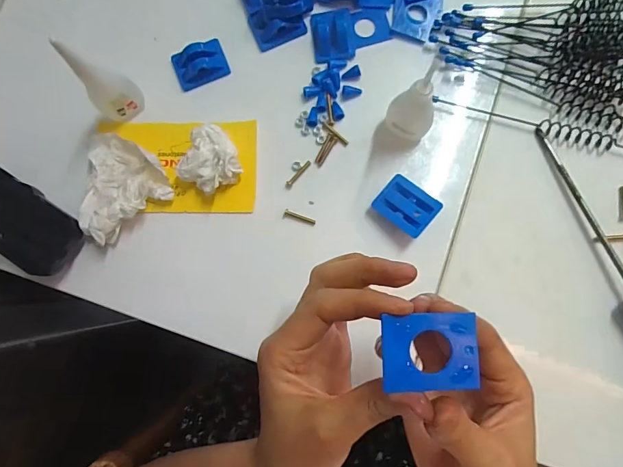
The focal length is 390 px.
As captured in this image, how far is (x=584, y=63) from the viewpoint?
1.020 feet

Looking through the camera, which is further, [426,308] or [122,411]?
[122,411]

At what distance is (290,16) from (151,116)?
14.4 centimetres

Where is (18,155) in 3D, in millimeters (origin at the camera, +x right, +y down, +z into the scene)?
(-294, -78, 390)

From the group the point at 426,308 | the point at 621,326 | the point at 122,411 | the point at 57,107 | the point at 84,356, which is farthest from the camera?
the point at 122,411

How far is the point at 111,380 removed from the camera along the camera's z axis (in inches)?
21.91

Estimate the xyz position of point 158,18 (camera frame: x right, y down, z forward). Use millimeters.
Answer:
(-133, -188, 340)

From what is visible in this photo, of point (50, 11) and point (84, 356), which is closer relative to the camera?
point (50, 11)

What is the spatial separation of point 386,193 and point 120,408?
0.516 m

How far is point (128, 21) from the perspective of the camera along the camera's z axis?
33.9 cm

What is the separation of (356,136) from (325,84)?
1.98 inches

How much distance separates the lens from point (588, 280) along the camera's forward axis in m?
0.301

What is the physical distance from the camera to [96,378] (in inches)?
21.07

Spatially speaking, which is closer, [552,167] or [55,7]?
[552,167]

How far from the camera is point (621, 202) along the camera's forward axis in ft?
1.000

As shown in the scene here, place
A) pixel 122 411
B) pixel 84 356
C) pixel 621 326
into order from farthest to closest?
1. pixel 122 411
2. pixel 84 356
3. pixel 621 326

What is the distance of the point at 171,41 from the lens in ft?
1.108

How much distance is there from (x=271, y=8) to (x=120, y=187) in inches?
7.37

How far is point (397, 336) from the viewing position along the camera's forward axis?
0.535 feet

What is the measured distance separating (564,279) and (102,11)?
445 mm

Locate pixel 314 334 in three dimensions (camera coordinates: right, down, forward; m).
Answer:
(0.001, 0.048, 0.186)

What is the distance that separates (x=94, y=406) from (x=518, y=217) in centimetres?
57.2

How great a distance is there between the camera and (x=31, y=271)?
0.298 meters
